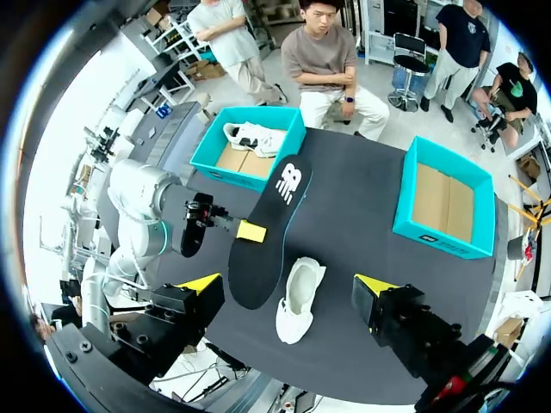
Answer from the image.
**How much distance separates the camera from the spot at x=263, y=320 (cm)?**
About 53.6 centimetres from the camera.

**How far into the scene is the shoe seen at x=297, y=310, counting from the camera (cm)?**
Approximately 42.0 centimetres.

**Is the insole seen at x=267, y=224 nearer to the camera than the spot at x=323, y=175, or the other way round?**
The insole seen at x=267, y=224.

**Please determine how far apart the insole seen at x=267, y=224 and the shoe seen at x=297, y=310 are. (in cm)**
Around 28.5 centimetres.

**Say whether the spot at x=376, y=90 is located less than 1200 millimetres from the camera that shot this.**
No

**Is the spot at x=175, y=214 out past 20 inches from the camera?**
No

